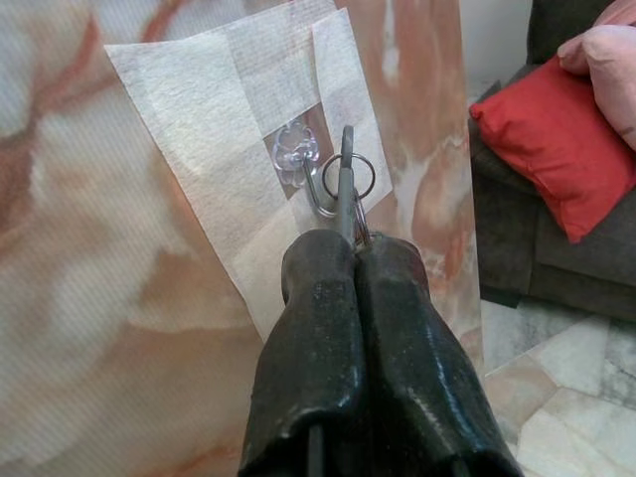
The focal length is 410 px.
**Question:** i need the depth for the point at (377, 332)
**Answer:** 64mm

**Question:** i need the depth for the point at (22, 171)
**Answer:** 89mm

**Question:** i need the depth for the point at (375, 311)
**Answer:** 68mm

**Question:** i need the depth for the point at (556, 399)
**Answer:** 909mm

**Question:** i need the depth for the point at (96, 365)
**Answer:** 108mm

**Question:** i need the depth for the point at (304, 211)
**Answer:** 159mm

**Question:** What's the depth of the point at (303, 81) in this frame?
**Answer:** 149mm

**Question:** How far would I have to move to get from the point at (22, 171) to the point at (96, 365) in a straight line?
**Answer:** 53mm

